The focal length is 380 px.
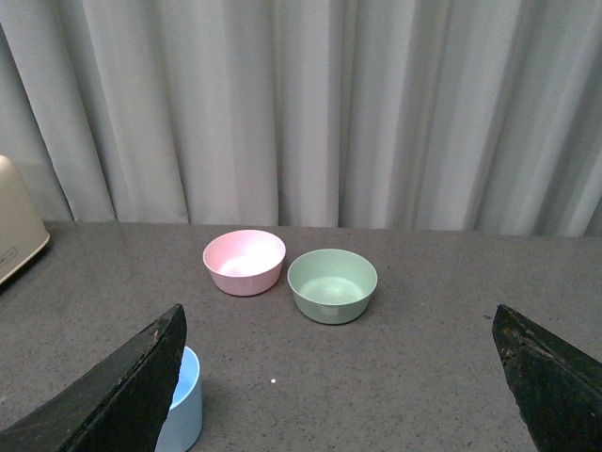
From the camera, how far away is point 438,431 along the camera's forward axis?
0.361 m

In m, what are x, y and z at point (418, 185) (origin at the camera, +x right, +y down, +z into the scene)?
(0.221, -0.086, 0.708)

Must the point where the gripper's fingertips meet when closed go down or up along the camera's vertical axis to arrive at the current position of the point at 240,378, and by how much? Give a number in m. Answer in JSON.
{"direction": "down", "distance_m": 0.141}

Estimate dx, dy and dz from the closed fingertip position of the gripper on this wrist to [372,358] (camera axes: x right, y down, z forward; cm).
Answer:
(7.6, 12.7, 33.8)

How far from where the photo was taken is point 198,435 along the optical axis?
13.77 inches

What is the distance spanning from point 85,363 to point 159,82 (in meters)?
0.428

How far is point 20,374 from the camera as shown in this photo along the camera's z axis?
42.0 centimetres

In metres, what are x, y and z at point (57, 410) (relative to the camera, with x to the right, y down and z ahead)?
(-0.042, 0.031, 0.063)

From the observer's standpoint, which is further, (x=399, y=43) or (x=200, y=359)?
(x=399, y=43)

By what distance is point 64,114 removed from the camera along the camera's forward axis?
0.598m

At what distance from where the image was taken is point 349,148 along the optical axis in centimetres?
66.9

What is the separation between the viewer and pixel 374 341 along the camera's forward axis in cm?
46.0

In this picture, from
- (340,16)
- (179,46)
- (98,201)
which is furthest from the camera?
(98,201)

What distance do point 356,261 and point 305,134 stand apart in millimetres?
238

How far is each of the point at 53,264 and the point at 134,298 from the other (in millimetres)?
183

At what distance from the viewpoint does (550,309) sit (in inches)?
20.07

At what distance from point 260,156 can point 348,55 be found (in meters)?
0.216

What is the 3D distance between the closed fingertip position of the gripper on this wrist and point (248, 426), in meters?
0.320

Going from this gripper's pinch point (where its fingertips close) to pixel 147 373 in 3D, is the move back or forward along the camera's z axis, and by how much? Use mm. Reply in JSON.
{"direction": "back", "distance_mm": 23}

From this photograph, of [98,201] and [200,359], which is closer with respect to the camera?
[200,359]

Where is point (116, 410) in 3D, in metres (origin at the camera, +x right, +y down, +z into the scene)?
(-0.034, 0.033, 0.068)

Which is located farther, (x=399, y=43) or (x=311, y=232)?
(x=311, y=232)

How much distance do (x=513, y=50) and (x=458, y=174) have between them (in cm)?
20.6

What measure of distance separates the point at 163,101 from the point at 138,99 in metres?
0.038

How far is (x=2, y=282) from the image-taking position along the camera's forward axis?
537 millimetres

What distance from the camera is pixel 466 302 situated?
20.55 inches

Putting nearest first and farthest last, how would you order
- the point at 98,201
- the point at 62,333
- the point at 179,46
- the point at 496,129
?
1. the point at 62,333
2. the point at 179,46
3. the point at 496,129
4. the point at 98,201
